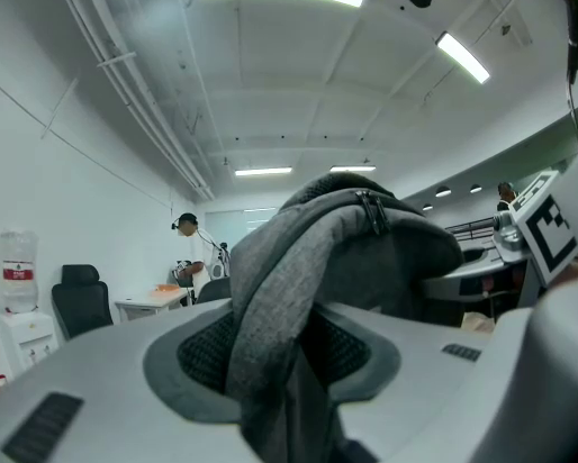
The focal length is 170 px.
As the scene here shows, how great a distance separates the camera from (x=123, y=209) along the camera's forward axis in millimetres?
1375

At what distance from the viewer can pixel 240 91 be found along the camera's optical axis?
6.670 ft

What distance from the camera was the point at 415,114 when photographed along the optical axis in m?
2.902

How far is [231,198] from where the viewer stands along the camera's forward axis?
13.270 ft

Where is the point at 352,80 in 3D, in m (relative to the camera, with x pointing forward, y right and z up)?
(2.119, 1.094, 2.413)

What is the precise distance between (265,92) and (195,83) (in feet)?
3.517

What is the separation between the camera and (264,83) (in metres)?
2.020

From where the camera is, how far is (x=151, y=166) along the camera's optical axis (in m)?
1.928

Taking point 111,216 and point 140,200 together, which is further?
point 140,200

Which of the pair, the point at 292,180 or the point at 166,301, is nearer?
the point at 166,301

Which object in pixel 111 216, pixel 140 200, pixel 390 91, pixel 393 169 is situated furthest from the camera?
pixel 393 169

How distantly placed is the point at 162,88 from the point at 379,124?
4.241 m

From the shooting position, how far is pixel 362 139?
151.74 inches

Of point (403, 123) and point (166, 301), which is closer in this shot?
point (166, 301)

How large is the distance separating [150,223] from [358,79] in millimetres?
3890

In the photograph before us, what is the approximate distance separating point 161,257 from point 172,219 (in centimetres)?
77.1

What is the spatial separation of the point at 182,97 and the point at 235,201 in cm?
258.1

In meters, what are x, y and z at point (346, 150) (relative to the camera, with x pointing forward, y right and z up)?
(3.895, 1.468, 1.998)

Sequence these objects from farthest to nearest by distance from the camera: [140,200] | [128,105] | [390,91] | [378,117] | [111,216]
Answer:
[378,117], [390,91], [140,200], [111,216], [128,105]

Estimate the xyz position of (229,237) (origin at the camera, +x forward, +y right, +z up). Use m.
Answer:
(3.895, -1.398, -0.158)

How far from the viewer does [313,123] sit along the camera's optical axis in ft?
10.172

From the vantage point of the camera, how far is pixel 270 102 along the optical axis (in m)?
2.416

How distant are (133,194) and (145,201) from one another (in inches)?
10.47
